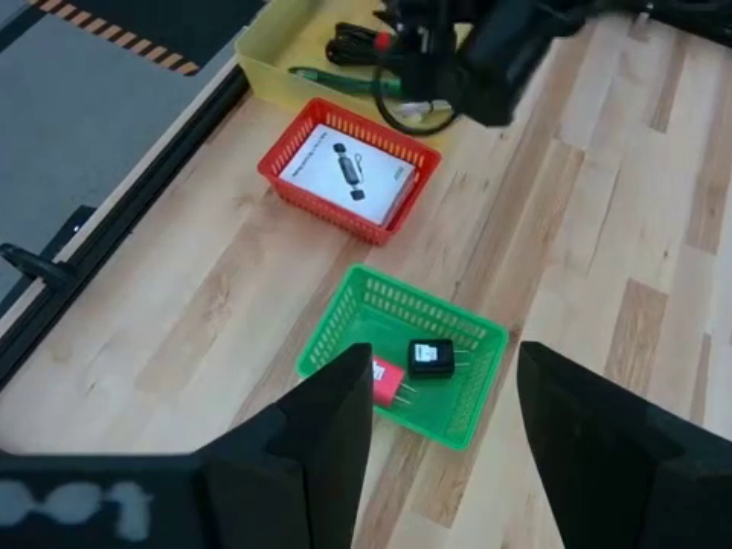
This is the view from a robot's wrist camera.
[request] How far is point <199, 73> from me, looking through this camera, in centimetres?
[reply] about 169.1 cm
[request] Distance of point <365, 66> from the lens, in centimetres?
[reply] about 62.9 cm
[request] Checking: how far is point <720, 420> from my camera right now, in centimetres?
[reply] about 44.8 cm
[request] Find the depth of point <72, 92>. I need it in centimetres.
[reply] about 163.5 cm
[request] For my depth test, please say which of point <374, 490> and point <638, 199> is the farther object.
[reply] point <638, 199>
